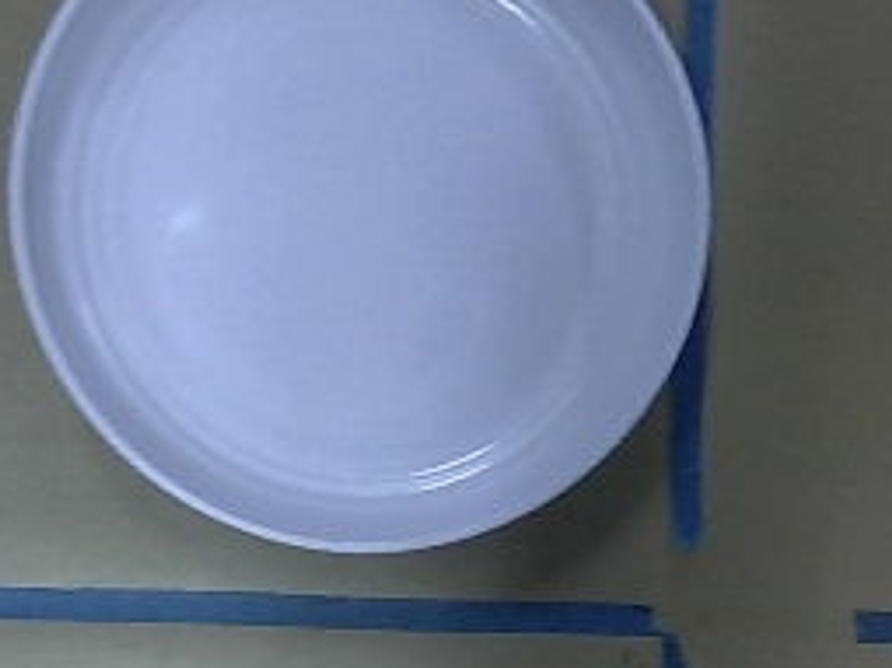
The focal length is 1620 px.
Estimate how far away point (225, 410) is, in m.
0.49
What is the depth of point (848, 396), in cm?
50.7
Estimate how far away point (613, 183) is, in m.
0.49
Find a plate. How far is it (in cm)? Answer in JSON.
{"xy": [362, 162], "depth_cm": 48.9}
